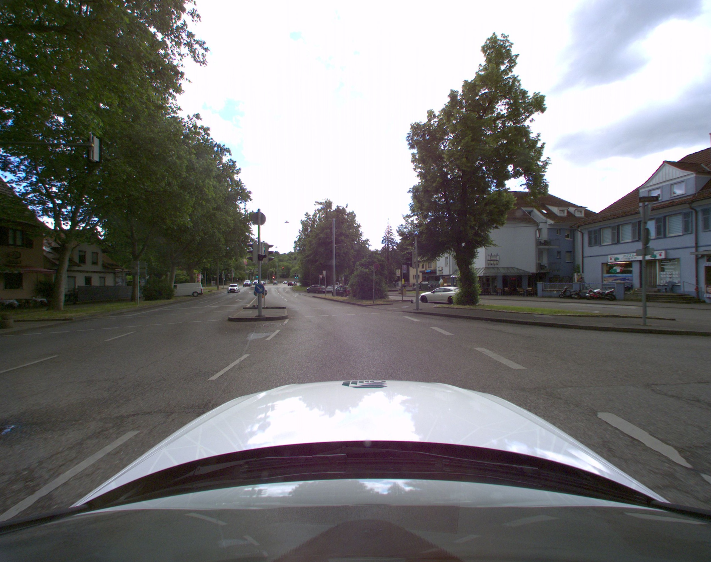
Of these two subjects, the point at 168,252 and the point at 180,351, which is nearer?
the point at 180,351

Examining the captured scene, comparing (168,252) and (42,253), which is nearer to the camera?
(42,253)

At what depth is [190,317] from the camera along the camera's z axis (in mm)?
12519

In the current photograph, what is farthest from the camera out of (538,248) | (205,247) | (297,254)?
(297,254)

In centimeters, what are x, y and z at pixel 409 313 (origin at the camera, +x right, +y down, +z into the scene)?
(254, 173, 1373)

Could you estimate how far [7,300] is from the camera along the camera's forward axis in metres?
18.4

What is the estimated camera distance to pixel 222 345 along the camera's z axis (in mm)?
6717

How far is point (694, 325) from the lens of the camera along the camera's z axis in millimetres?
9123

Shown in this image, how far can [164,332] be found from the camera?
8.82 metres

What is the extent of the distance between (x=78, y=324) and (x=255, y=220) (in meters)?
8.78

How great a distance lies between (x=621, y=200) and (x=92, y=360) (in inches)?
1492

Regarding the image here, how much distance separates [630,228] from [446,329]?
26.2 m

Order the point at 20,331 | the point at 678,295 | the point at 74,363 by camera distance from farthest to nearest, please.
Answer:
the point at 678,295, the point at 20,331, the point at 74,363

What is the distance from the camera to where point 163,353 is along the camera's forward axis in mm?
6018

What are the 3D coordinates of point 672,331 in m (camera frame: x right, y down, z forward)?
(9.17, 1.51, 7.82)

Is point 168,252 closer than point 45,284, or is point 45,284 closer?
point 45,284

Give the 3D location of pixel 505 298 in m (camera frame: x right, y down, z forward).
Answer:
(14.01, 1.87, 25.66)

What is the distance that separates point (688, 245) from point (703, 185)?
4359mm

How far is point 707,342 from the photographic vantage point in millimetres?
6781

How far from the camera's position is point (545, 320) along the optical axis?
9.64m

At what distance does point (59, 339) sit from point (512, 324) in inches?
589

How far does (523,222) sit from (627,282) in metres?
12.9

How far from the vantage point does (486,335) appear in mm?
7682
